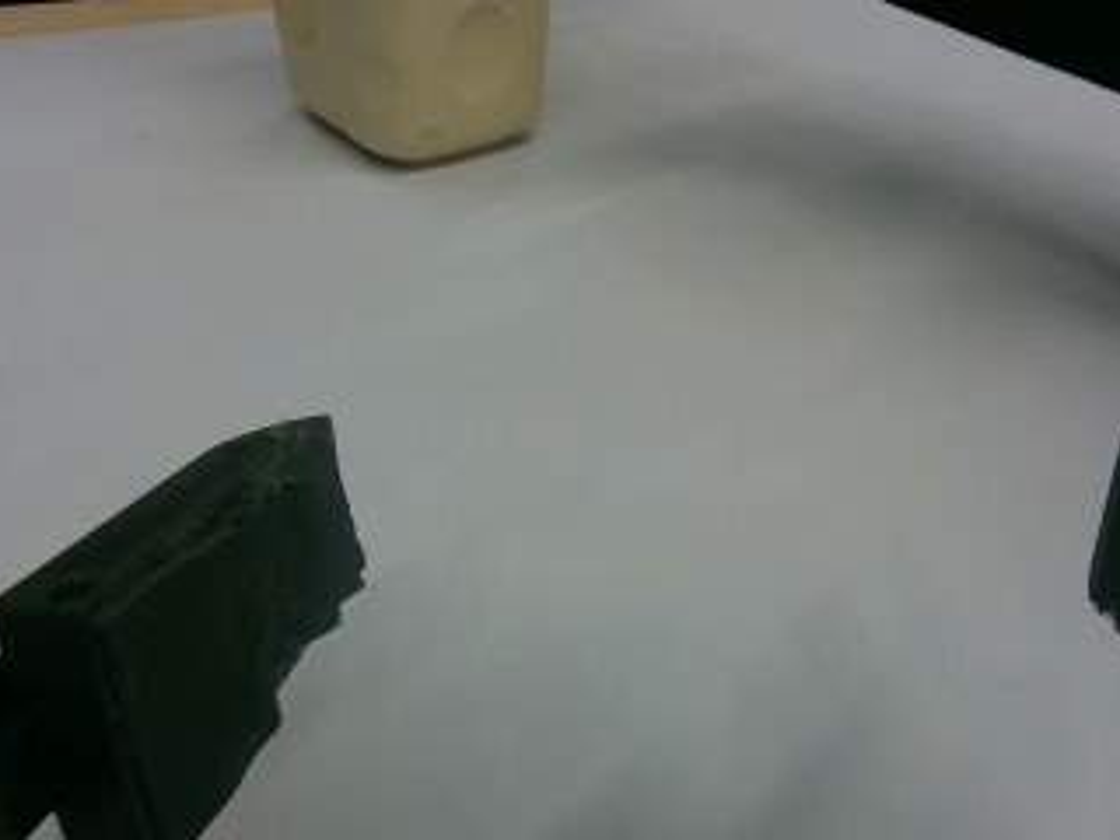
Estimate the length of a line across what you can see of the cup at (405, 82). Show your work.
Actual size: about 9.5 cm
Opposite edges: (292, 82), (540, 82)
Size in pixels = 540 - 292 = 248 px
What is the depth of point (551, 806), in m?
0.137
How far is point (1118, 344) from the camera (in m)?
0.281
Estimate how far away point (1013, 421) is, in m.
0.238
